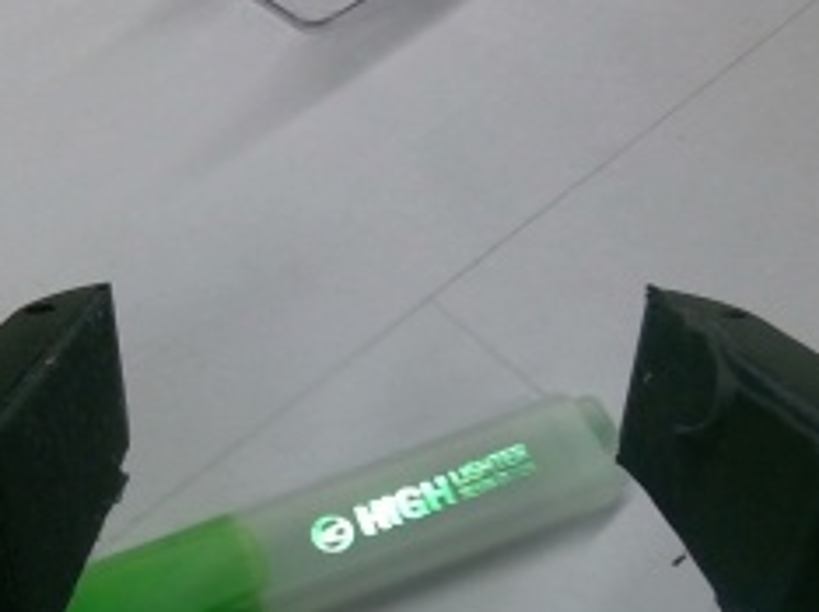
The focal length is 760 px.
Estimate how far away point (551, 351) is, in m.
0.18
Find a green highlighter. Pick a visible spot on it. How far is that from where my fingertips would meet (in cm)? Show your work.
Where the fingertips would meet: at (359, 376), depth ≈ 10.8 cm
Green highlighter: at (183, 599), depth ≈ 14.3 cm
Forward = object depth - fingertip depth = 14.3 - 10.8 = 3.5 cm
Right of the fingertips ≈ -3.1 cm
Down from the fingertips ≈ 4.0 cm
Total distance = √(forward² + right² + down²) = √(3.5² + (-3.1)² + 4.0²) = 6.2 cm
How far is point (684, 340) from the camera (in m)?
0.10
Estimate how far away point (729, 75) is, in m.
0.23
